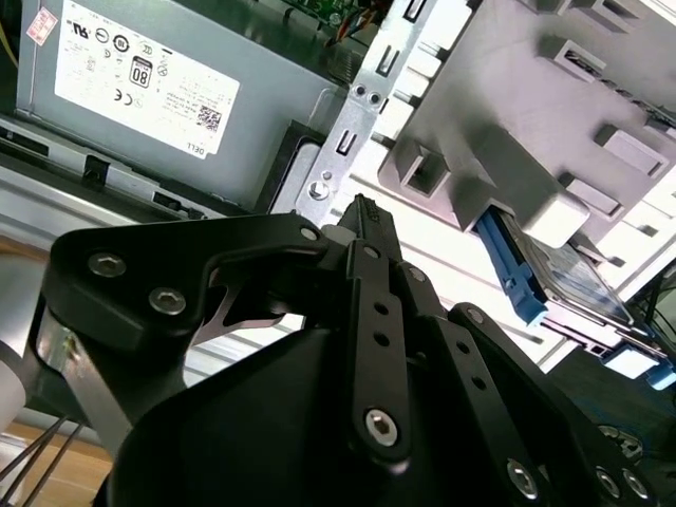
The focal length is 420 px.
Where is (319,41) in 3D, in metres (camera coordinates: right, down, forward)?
(-0.012, -0.147, 0.292)

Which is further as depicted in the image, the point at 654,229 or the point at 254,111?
the point at 654,229

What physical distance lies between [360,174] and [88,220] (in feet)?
0.893

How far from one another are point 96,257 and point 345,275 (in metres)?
0.057

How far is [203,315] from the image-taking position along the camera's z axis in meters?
0.077

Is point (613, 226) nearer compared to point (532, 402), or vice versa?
point (532, 402)

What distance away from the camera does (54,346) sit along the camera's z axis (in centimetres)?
7.8

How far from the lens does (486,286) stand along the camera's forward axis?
433 mm

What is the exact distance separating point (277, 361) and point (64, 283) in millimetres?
39

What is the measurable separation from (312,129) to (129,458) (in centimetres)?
16.4

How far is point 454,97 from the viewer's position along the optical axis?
1.084 feet

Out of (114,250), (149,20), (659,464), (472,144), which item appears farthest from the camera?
(659,464)

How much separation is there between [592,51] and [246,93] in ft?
0.875

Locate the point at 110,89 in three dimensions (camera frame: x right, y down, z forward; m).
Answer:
(-0.103, -0.074, 0.189)

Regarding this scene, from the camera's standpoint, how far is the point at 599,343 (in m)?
0.263

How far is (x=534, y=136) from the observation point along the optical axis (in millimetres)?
341

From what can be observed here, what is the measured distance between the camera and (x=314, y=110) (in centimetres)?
19.0

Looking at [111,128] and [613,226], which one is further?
[613,226]

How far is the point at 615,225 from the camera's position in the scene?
37.9 cm

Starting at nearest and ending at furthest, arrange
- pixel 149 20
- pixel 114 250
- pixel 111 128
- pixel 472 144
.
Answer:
pixel 114 250
pixel 149 20
pixel 111 128
pixel 472 144

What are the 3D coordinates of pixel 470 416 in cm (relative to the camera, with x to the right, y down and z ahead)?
(2.4, 2.9, 7.3)

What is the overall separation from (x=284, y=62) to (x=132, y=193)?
0.098 meters

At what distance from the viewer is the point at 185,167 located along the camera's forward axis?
0.680 feet
